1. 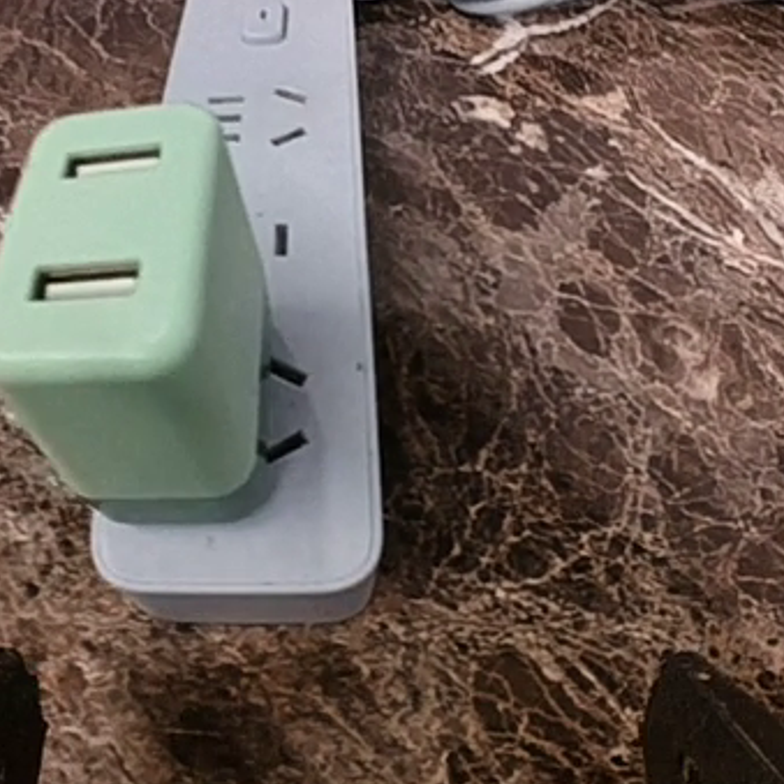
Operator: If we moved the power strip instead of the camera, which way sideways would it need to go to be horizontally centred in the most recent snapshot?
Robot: right
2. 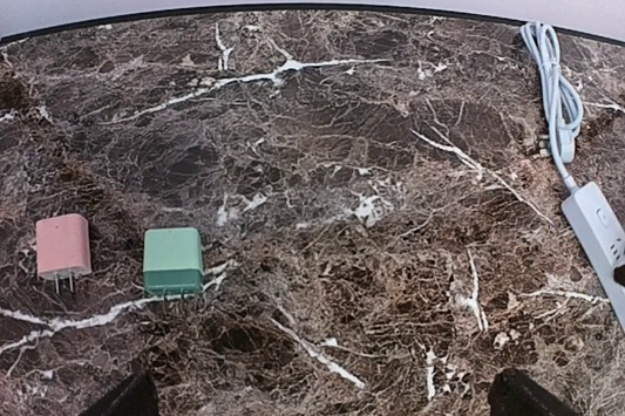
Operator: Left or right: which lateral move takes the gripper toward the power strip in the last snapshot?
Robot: right
